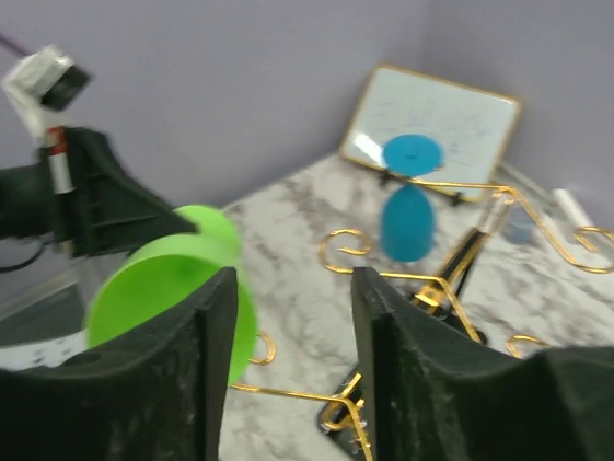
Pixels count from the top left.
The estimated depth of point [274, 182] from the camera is 951 mm.
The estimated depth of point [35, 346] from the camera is 534 mm.
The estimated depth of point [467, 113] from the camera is 821 mm.
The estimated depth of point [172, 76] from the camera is 668 mm.
